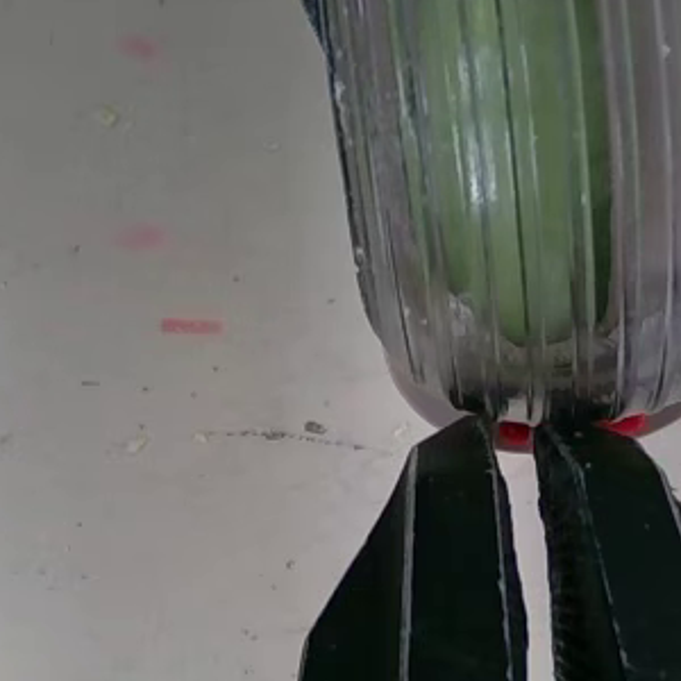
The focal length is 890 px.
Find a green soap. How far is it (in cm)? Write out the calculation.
Position in the image: (500, 55)
Endpoints: (416, 119), (602, 112)
Apparent size = sqrt((602 - 416)^2 + (119 - 112)^2) = 186 px
Physical size ≈ 1.7 cm
Depth = focal length * physical size / apparent size = 890 * 1.7 / 186 = 8.1 cm
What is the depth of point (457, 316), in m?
0.09
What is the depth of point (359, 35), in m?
0.08
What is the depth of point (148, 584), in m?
0.18
